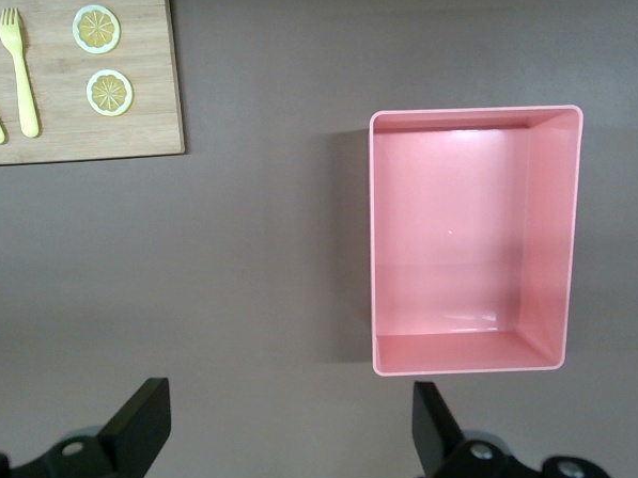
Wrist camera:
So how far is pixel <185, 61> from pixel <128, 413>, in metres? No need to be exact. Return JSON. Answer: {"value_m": 0.53}
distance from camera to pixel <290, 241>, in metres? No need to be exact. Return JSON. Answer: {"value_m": 0.59}
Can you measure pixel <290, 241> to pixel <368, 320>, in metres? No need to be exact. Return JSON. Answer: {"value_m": 0.16}
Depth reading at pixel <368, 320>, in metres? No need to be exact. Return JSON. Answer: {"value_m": 0.61}
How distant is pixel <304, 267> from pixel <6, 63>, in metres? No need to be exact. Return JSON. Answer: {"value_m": 0.48}
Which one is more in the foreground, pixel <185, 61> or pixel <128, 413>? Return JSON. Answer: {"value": "pixel <128, 413>"}
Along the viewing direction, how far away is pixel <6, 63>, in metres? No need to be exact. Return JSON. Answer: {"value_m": 0.54}
